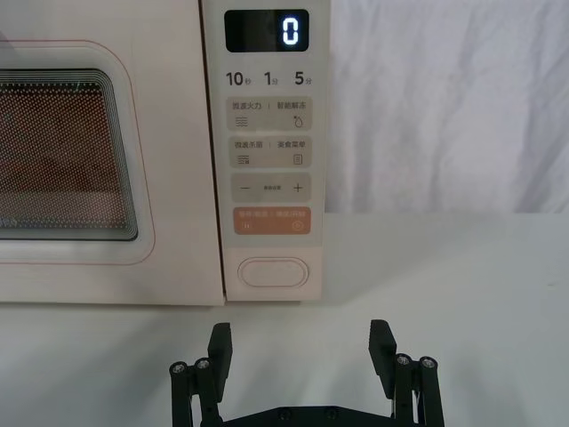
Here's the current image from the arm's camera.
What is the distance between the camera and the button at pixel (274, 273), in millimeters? 286
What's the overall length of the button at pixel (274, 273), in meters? 0.058
